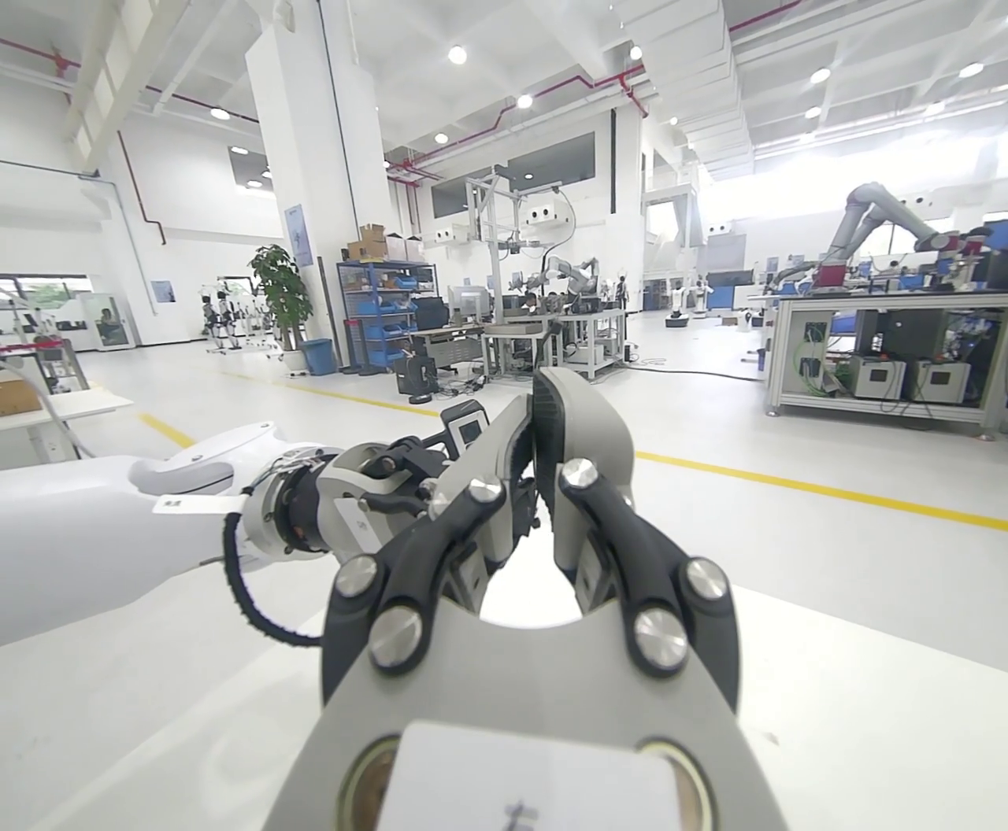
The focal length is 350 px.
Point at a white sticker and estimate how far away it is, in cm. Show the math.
Pixel: (488, 780)
Edge pixels: (392, 776), (673, 776)
Apparent size = 673 - 392 = 281 px
Actual size ~ 3.6 cm
Depth = focal length * actual size / apparent size = 350 * 3.6 / 281 = 4.5 cm
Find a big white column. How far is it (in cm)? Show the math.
Pixel: (316, 108)
Edge pixels: (274, 188), (382, 165)
Apparent size = sqrt((382 - 274)**2 + (188 - 165)**2) = 110 px
Actual size ~ 118.2 cm
Depth = focal length * actual size / apparent size = 350 * 118.2 / 110 = 376.1 cm
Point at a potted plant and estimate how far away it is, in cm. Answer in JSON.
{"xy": [281, 284], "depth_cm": 413.5}
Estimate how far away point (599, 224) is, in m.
6.292
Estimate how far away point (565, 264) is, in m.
3.921
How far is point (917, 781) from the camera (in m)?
0.282
